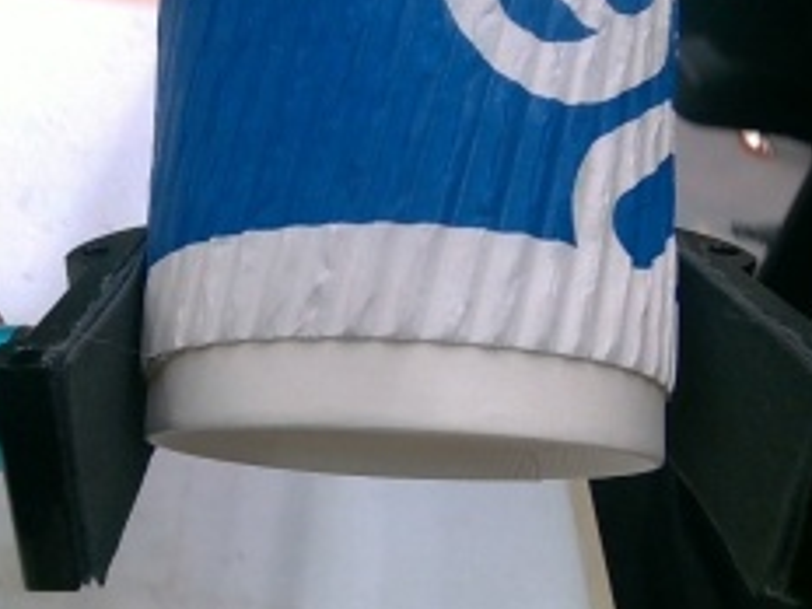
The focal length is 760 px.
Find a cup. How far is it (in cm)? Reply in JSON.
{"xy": [414, 113], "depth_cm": 7.2}
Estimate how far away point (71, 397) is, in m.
0.072
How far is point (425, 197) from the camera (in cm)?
7.1
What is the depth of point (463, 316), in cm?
7.0
